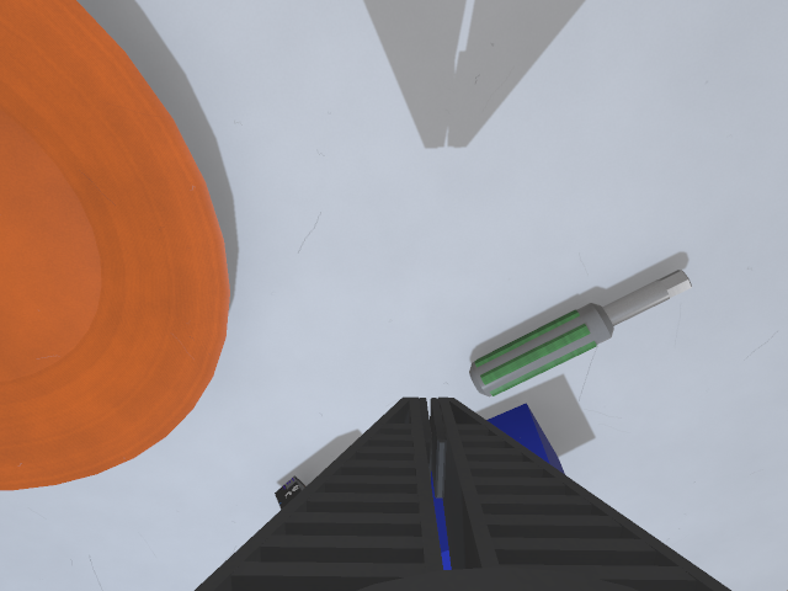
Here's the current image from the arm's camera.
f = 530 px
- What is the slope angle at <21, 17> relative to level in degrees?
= 17
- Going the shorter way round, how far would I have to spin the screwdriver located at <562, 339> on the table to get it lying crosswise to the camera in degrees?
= 32
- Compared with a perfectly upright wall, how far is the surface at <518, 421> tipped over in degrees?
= 0
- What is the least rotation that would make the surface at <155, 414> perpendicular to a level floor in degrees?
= 73
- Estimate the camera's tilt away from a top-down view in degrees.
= 32
